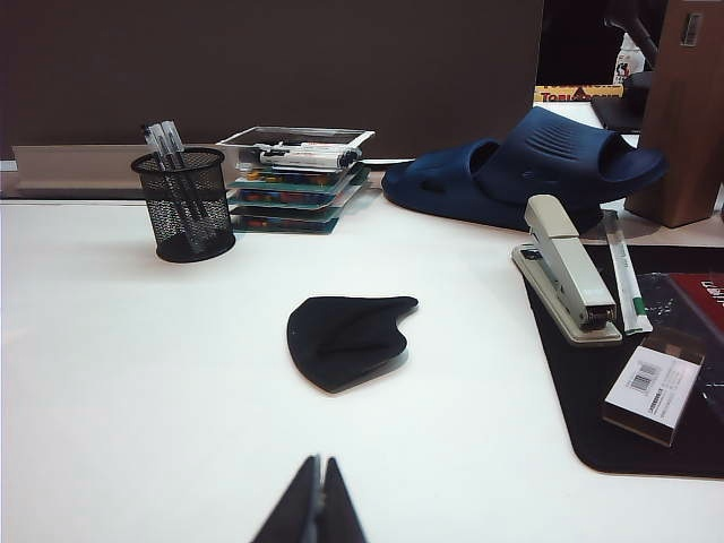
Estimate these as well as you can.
In this picture, how far from the camera is the surface at 391,439?

about 31.1 cm

Depth of the surface at 570,212 from the viewer?

about 54.1 cm

Tell me which of the surface at 680,273 and the surface at 511,118 sits nearer to the lens.

the surface at 680,273

